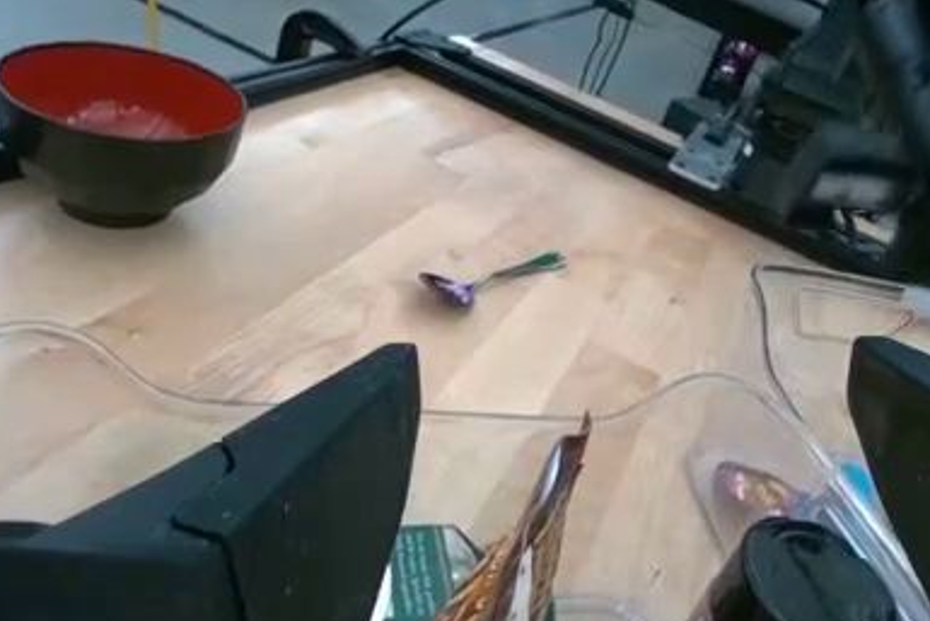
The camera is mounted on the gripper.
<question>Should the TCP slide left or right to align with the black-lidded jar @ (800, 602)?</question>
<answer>Right for the black-lidded jar @ (800, 602).</answer>
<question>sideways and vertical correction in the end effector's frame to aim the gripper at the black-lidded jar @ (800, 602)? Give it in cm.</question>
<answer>It's 5.0 cm right and 9.9 cm down.</answer>
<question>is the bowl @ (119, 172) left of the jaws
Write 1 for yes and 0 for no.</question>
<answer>1</answer>
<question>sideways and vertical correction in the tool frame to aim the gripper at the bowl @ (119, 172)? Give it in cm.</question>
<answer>Go 21.5 cm left and 4.4 cm down.</answer>
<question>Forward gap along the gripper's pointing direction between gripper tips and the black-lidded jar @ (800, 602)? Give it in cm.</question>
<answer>Close to 5.4 cm.</answer>
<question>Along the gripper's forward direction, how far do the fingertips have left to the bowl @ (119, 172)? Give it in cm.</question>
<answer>The bowl @ (119, 172): 25.1 cm.</answer>
